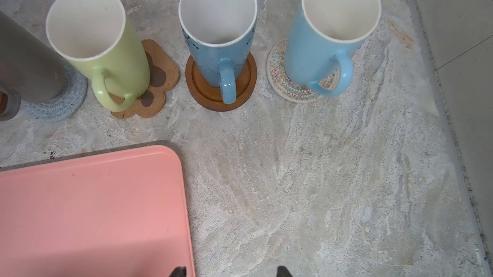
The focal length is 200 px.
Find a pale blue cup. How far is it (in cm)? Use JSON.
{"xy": [307, 54], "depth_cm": 23.7}
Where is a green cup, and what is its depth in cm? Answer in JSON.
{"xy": [132, 64], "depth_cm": 24.0}
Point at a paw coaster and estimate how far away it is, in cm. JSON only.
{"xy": [163, 79], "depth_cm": 31.1}
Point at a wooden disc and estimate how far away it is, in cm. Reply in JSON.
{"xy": [245, 91], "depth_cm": 30.4}
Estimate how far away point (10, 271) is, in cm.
27.5
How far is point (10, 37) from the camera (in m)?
0.221
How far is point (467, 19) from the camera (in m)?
0.321
